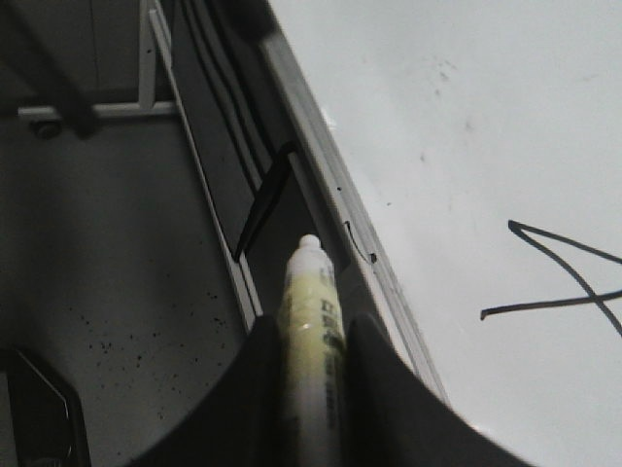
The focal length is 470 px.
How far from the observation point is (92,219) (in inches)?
45.24

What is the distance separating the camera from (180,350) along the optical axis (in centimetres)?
107.5

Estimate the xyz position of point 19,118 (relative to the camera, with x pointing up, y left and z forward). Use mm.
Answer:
(264, 741, 1206)

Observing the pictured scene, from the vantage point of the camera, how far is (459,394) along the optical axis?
0.875ft

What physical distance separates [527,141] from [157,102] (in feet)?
3.728

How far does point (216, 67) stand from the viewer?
0.610 m

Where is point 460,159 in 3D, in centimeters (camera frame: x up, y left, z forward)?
(4.0, -9.0, 29.7)

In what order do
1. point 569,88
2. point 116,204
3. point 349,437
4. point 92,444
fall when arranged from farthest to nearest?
point 116,204 → point 92,444 → point 569,88 → point 349,437

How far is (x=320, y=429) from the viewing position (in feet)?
0.303

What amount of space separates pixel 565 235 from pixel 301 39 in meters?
0.231

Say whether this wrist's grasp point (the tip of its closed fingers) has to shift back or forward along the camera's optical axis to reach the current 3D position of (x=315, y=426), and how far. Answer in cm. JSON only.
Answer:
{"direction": "back", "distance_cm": 2.5}

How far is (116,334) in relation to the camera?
41.20 inches

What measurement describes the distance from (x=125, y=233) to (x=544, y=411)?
1.078 metres

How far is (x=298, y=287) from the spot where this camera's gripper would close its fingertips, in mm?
19

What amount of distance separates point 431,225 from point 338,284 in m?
0.113

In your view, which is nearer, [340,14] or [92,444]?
[340,14]

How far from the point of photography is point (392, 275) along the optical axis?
0.967 feet

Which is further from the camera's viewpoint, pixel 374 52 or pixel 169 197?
pixel 169 197

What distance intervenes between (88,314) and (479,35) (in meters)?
1.002

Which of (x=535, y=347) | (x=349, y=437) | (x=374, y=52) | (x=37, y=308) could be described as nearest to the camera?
(x=349, y=437)

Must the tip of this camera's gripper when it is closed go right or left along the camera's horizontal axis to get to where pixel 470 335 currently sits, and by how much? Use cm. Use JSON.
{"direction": "right", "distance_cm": 8.8}

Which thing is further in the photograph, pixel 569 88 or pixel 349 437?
pixel 569 88

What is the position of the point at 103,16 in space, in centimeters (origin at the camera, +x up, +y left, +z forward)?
(41.4, 42.3, 95.9)

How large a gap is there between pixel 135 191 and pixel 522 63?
3.577ft

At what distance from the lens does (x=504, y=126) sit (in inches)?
11.44

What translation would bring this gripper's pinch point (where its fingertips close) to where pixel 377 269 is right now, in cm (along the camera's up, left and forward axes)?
(0.3, -3.8, 18.0)

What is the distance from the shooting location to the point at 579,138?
27.3 centimetres
